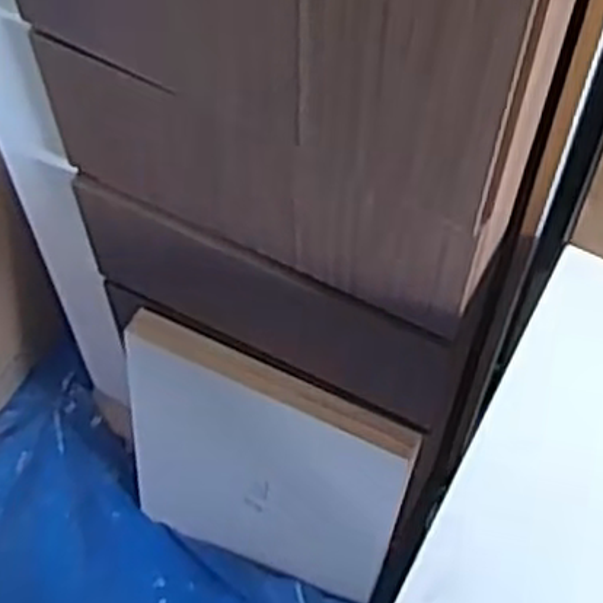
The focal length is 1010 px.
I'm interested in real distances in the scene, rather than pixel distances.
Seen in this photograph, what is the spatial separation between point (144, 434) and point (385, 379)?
446 millimetres

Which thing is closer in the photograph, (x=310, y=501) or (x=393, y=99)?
(x=393, y=99)

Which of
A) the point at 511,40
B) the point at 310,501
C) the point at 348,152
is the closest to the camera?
the point at 511,40

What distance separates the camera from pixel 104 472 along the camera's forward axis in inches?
65.38

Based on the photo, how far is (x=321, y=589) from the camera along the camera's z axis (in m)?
1.493

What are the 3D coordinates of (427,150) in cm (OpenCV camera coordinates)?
(9.7, -11.6, 77.0)

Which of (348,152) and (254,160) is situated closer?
(348,152)

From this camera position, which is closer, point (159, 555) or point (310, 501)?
point (310, 501)

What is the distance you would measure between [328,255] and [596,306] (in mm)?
510

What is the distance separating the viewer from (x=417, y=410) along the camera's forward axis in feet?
3.855

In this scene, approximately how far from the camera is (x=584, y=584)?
5.141ft

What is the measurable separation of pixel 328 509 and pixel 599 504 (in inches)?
17.24

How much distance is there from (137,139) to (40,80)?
0.121 metres

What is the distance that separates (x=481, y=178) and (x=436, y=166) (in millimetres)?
40

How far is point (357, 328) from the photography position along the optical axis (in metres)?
1.120

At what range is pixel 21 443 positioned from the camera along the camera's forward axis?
1698mm

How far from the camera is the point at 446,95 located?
0.707 metres

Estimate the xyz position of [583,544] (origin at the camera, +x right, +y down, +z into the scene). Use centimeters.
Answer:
(42.1, 36.2, 149.4)

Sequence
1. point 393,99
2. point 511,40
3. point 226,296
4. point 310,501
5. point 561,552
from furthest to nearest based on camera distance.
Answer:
point 561,552 → point 310,501 → point 226,296 → point 393,99 → point 511,40

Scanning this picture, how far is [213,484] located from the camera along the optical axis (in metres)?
1.484

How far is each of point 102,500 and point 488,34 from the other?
3.905 ft

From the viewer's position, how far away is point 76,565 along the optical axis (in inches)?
62.25

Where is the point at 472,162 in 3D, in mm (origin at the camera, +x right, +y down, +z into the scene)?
(130, -105, 753)
